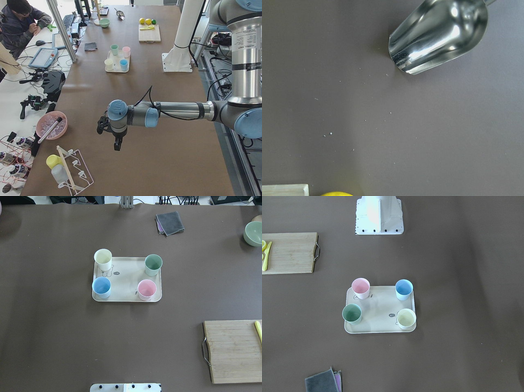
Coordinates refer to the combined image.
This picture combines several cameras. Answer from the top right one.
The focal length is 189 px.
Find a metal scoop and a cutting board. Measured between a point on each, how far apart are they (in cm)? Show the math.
Metal scoop: at (442, 35), depth ≈ 28.0 cm
Cutting board: at (284, 189), depth ≈ 30.5 cm
Gap across the image ≈ 34.8 cm
Depth gap = 30.5 - 28.0 = 2.5 cm
Straight-line distance = sqrt(gap across the image^2 + depth gap^2) = sqrt(34.8^2 + 2.5^2) = 34.9 cm
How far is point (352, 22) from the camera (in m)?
0.296
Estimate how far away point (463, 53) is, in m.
0.282
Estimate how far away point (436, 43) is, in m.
0.281
